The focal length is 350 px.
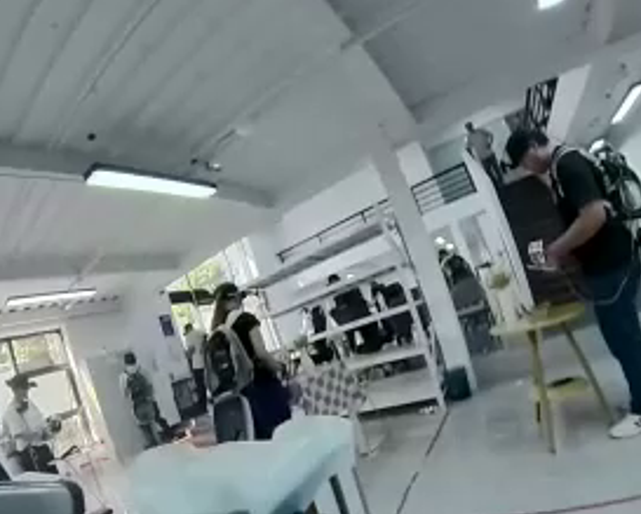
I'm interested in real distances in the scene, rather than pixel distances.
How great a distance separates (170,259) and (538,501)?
487.0cm

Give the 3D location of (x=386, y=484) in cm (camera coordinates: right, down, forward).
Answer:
(44.0, 136.5, 187.0)

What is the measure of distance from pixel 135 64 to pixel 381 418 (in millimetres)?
3473

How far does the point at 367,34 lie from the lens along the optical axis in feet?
7.20

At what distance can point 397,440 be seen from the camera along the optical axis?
2553 millimetres

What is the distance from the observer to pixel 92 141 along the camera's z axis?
2.36 m

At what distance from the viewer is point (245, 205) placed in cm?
410.7

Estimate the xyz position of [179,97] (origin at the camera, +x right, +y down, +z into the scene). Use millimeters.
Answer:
(-954, -1163, 2383)

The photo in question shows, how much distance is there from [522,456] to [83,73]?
132.55 inches

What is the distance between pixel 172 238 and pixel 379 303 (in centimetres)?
275.0

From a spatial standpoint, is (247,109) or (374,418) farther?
(374,418)

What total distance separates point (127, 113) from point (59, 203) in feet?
3.92

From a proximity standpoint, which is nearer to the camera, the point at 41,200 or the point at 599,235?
the point at 599,235

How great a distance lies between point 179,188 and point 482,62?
115.83 inches

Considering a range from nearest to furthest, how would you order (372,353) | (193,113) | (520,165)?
(520,165) → (193,113) → (372,353)

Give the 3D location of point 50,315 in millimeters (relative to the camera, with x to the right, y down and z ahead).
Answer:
(-3952, 692, 4304)

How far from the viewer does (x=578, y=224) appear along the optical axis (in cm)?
154.2

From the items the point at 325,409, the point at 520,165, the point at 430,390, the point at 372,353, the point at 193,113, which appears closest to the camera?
the point at 520,165

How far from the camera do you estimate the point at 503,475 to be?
1549 millimetres

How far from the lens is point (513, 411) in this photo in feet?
7.69

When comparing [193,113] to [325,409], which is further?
[193,113]

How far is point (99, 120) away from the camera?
2217 millimetres

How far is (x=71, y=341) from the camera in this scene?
4264 mm
